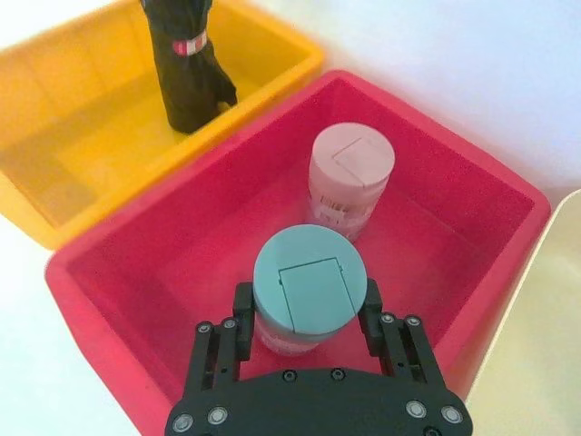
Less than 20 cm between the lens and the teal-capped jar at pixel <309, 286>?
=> Yep
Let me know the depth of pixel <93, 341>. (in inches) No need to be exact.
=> Close to 6 in.
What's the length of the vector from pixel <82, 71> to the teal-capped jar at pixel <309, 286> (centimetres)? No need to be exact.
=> roughly 30 cm
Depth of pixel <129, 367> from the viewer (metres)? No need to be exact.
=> Somewhere near 0.15 m.
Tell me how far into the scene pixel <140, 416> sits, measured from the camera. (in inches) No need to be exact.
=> Roughly 6 in.
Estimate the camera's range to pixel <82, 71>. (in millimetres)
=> The camera is 310 mm from pixel <82, 71>.
